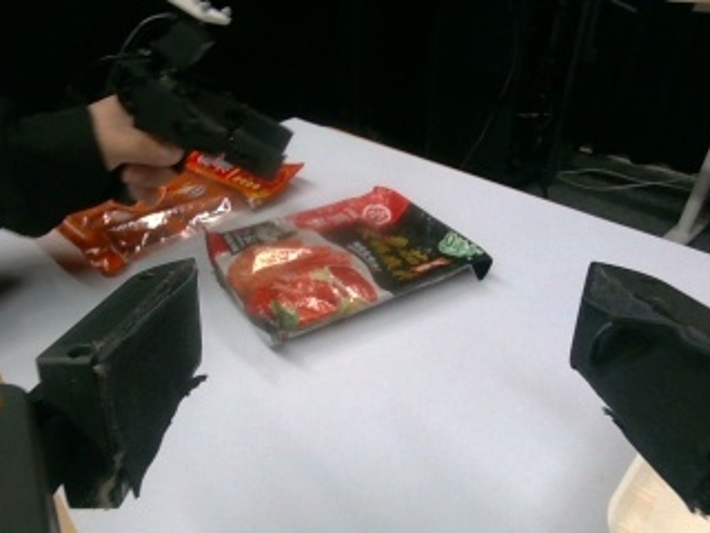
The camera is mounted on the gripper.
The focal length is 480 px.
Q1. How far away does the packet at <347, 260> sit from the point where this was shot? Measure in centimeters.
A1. 38.4 cm

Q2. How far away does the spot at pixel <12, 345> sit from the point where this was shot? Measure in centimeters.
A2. 35.4 cm

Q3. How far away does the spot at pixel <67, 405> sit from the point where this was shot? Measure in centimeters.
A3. 6.2 cm

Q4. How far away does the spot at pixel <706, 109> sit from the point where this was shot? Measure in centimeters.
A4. 184.5 cm

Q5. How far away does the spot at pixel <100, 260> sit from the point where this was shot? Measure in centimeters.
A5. 41.9 cm

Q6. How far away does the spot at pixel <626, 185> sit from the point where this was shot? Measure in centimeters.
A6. 192.7 cm

